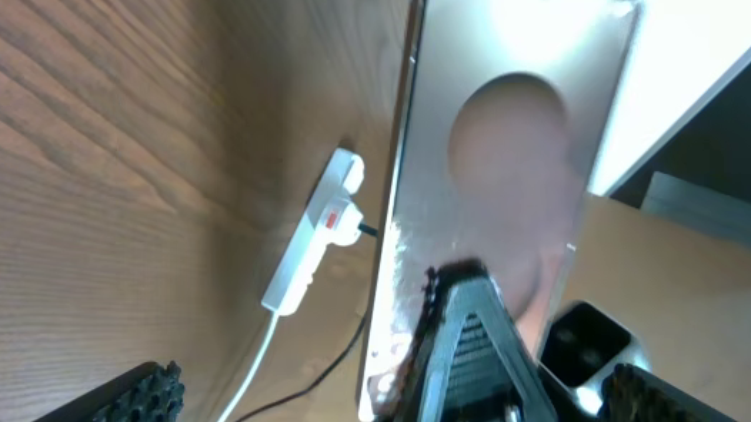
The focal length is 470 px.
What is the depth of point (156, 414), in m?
0.094
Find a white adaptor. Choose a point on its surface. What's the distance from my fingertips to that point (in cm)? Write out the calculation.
Where the fingertips would meet: pixel (389, 389), depth ≈ 9.5 cm
White adaptor: pixel (330, 220), depth ≈ 51.4 cm
Forward = object depth - fingertip depth = 51.4 - 9.5 = 41.9 cm
Right of the fingertips ≈ -6.9 cm
Down from the fingertips ≈ -4.0 cm
Distance = √(forward² + right² + down²) = √(41.9² + (-6.9)² + (-4.0)²) = 42.7 cm
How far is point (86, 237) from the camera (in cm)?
27.2
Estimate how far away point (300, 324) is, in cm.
69.0
